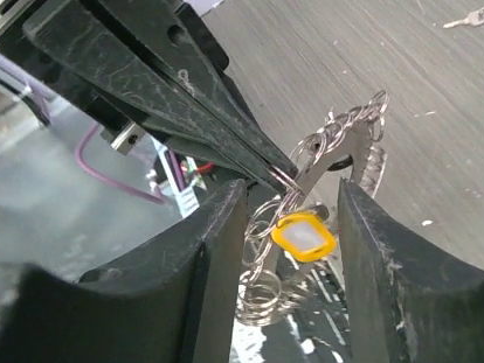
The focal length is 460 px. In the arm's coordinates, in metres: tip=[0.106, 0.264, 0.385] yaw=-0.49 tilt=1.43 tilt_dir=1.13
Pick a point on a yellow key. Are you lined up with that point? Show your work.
Yellow key: at (302, 235)
Where the gripper would land if lowered vertically: (414, 339)
Offset right in the picture ≈ -0.018 m
Offset up in the picture ≈ 0.008 m
Picture right, in the arm's axes = (cos(yaw), sin(yaw)) = (cos(-0.49), sin(-0.49)) = (0.882, -0.471)
Picture up, in the arm's axes = (-sin(yaw), cos(yaw)) = (0.471, 0.882)
Move = offset right · picture right + offset up · picture up = -0.018 · (0.882, -0.471) + 0.008 · (0.471, 0.882) = (-0.012, 0.016) m
New position = tip + move = (0.106, 0.264) + (-0.012, 0.016) = (0.094, 0.280) m
Distance to move = √((-0.012)² + 0.016²) = 0.02000 m
Lined up (within 0.02 m)? 0.02000 ≥ 0.02, so no
